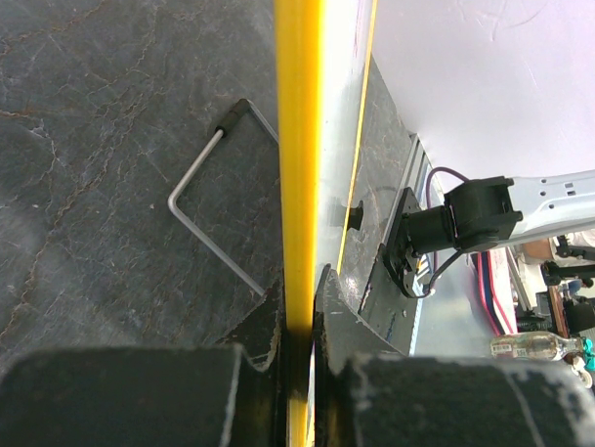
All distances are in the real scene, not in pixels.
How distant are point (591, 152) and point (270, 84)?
2.133 ft

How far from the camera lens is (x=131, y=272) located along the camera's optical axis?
8.40 inches

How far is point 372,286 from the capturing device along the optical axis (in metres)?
0.448

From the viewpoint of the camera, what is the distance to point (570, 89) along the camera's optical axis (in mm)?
651

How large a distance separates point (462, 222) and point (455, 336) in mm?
290

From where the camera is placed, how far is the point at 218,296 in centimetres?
25.8

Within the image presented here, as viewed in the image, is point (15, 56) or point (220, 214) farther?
point (220, 214)

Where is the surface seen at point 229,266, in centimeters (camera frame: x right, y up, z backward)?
(-4.9, -3.1, -27.4)

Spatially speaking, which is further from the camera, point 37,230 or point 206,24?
point 206,24

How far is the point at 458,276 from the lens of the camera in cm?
76.9

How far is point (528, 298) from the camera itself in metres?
1.365

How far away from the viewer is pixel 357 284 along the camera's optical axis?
0.419 metres

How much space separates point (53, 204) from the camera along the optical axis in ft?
0.624

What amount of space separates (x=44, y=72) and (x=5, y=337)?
0.135m

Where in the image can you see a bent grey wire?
(193, 227)

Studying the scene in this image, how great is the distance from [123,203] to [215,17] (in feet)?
0.680

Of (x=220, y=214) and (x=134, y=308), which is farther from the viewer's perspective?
(x=220, y=214)

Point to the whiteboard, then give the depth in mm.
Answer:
(300,140), 60 mm

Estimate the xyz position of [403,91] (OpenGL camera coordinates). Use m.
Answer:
(0.204, 0.255, -0.738)
